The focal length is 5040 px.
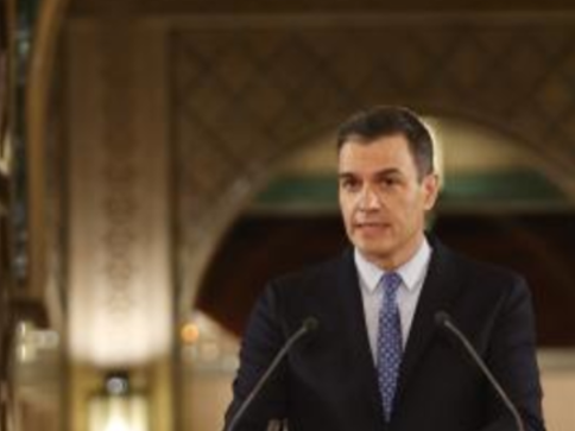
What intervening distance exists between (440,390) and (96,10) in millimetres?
16419

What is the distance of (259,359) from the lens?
31.7 feet

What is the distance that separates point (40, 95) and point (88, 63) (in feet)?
31.1

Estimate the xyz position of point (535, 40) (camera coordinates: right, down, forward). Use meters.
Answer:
(1.28, -0.91, 26.09)

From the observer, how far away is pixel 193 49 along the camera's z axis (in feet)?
85.7

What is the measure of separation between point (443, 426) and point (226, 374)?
55.6 feet

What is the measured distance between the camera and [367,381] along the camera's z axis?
9.58m

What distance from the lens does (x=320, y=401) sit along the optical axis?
9.60 meters

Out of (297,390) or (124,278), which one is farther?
(124,278)

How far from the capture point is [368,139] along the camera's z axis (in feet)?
30.5

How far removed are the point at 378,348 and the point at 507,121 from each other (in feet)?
53.6

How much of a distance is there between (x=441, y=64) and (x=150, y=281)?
1894mm

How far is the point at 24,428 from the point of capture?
88.6 ft

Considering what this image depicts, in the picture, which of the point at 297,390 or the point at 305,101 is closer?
the point at 297,390

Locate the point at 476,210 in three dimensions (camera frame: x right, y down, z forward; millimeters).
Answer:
(1026, -26, 27266)

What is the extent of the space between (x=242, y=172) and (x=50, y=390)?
5.63ft

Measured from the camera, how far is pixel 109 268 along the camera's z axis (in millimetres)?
25742

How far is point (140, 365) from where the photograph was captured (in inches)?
1011

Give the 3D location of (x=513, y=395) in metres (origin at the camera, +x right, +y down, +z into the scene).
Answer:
(0.43, 0.34, 9.56)

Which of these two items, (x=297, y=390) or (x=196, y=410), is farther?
(x=196, y=410)

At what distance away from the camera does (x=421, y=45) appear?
2609cm
